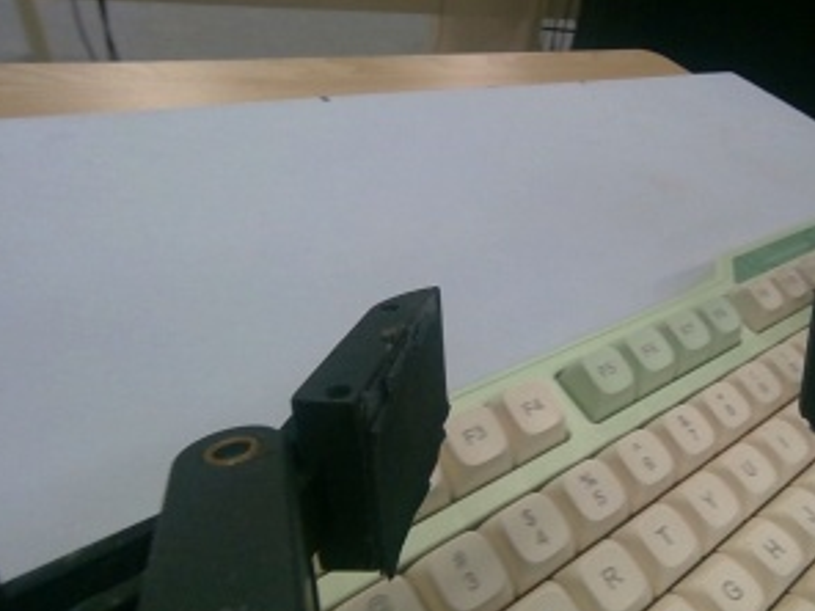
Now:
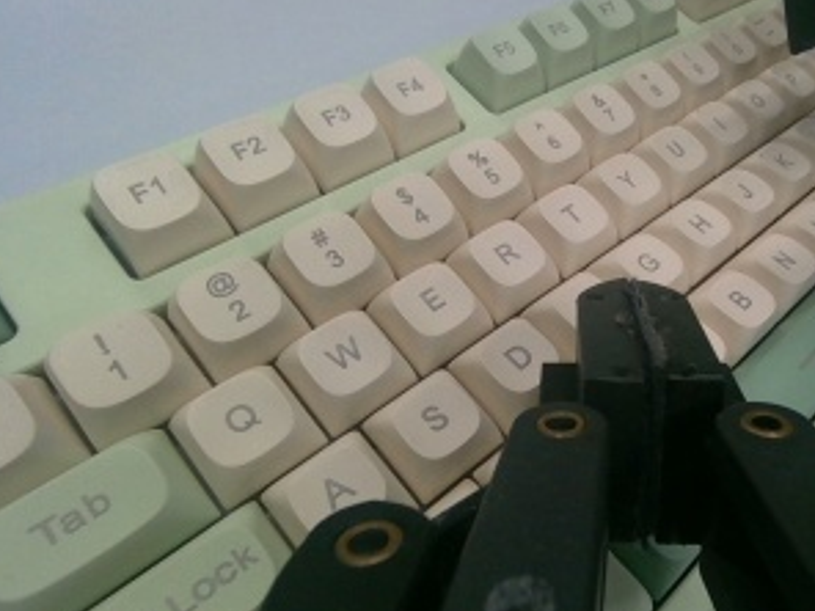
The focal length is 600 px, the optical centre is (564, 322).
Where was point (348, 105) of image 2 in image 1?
[485, 426]
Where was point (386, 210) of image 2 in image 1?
[514, 532]
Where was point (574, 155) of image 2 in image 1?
[664, 476]
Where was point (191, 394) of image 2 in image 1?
out of view
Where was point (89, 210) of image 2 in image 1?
hidden
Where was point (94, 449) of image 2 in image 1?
out of view
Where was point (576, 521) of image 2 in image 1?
on the gripper
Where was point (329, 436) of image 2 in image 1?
out of view
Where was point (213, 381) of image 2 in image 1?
out of view
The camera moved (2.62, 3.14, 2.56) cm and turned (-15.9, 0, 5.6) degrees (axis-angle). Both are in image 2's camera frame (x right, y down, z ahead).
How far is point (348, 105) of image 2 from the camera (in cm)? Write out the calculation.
Same point in image 1: (485, 426)
Lens distortion: small
With the camera's turn undone = (485, 426) rotated by (15.9, 0, -5.6) degrees = (488, 266)
Shift in y = 266 - 105 = 161 px
Pixels from centre = 266 - 322 = -56 px
Depth = (focal length · move down - pixels from centre · move ahead) / shift = (600 · 3.14 - (-56) · 2.56) / 161 = (1884 - (-143.36)) / 161 = 2027.36 / 161 = 12.6 cm
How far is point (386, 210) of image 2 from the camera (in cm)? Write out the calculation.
Same point in image 1: (514, 532)
Lens distortion: small
With the camera's turn undone = (514, 532) rotated by (15.9, 0, -5.6) degrees = (528, 361)
Shift in y = 361 - 210 = 151 px
Pixels from centre = 361 - 322 = 39 px
Depth = (focal length · move down - pixels from centre · move ahead) / shift = (600 · 3.14 - 39 · 2.56) / 151 = (1884 - 99.84) / 151 = 1784.16 / 151 = 11.8 cm
